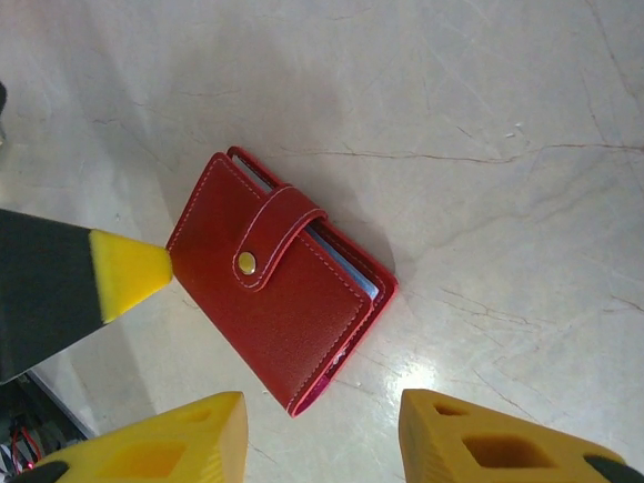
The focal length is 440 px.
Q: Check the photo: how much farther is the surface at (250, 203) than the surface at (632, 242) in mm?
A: 57 millimetres.
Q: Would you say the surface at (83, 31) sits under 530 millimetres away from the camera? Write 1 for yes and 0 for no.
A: 1
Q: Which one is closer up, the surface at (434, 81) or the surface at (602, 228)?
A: The surface at (602, 228).
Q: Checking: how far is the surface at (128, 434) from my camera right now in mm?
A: 71 millimetres.
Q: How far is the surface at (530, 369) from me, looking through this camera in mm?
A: 149 millimetres.
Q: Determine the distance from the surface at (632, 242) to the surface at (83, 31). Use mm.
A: 312 millimetres.
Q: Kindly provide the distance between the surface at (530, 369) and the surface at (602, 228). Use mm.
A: 52 millimetres.
